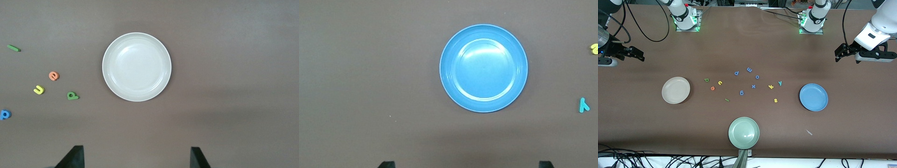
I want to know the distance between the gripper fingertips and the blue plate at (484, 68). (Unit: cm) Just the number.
40.0
